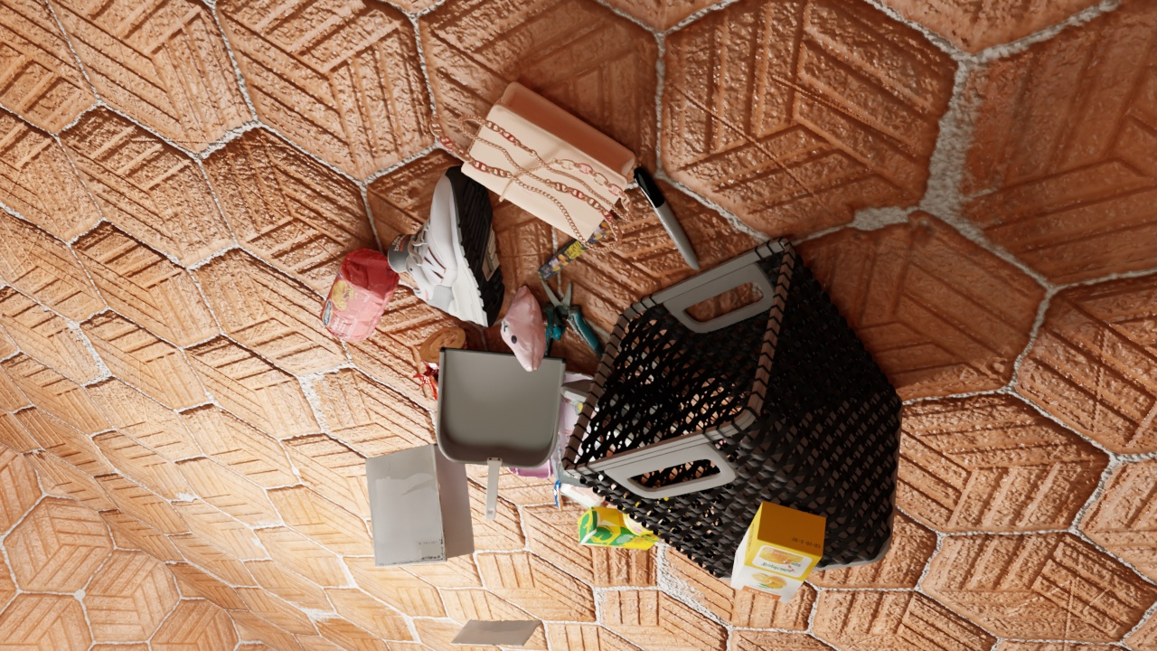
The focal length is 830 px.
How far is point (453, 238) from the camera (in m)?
0.94
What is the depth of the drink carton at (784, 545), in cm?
79.5
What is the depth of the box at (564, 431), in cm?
116.7
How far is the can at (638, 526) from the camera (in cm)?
121.9
